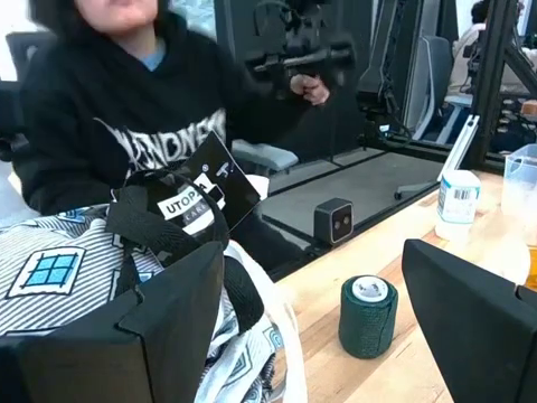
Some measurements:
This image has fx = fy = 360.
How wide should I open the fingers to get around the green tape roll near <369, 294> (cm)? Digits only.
4
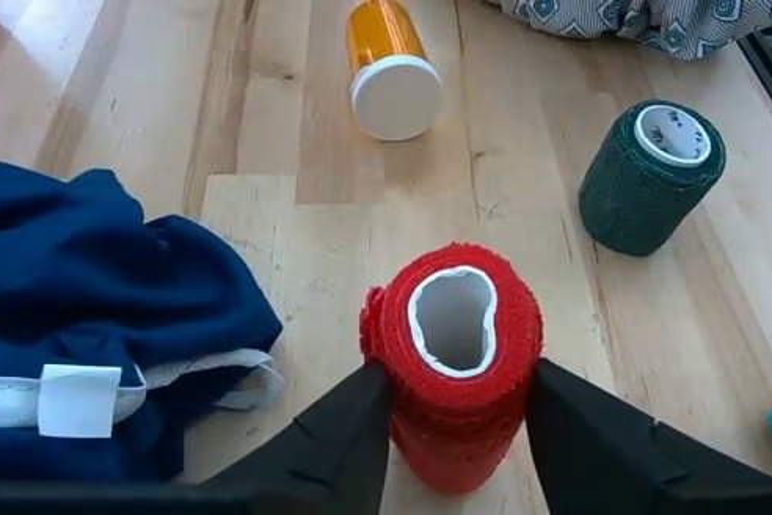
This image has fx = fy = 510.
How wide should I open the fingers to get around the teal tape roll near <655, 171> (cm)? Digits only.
4
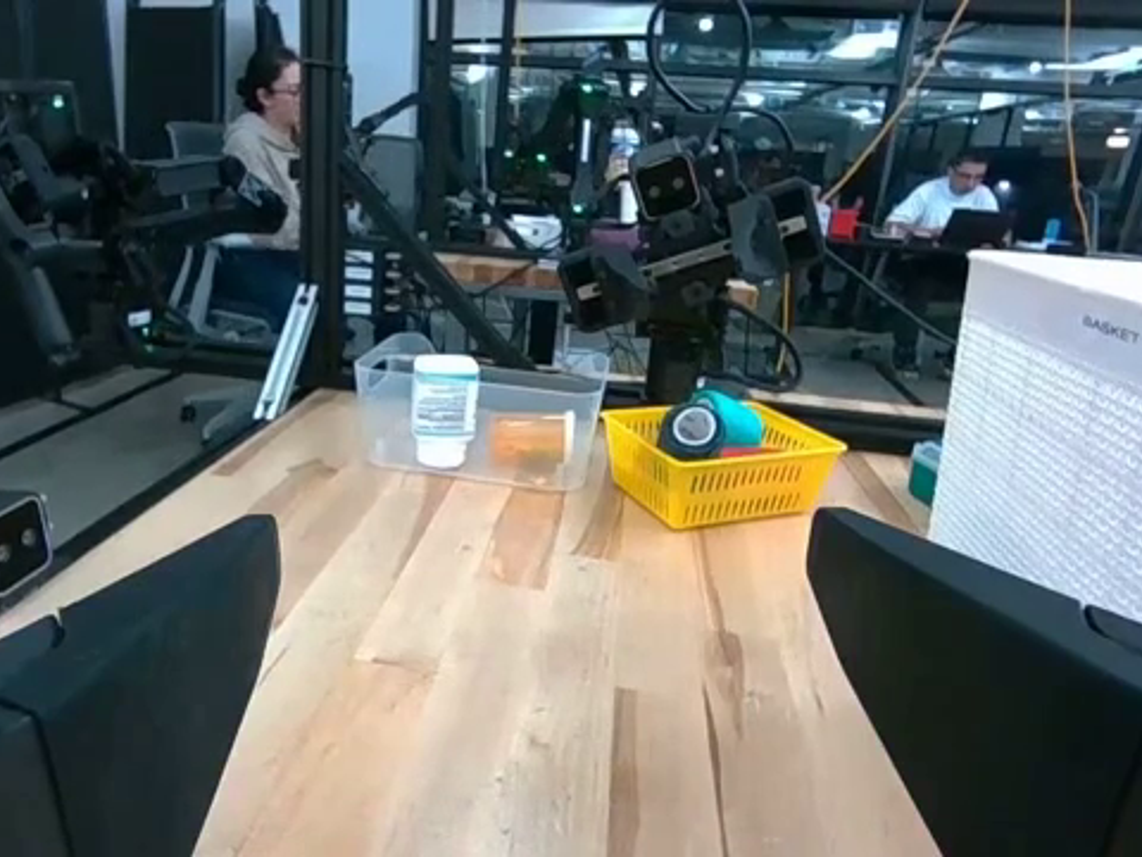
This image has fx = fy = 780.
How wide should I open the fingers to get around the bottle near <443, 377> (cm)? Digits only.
5
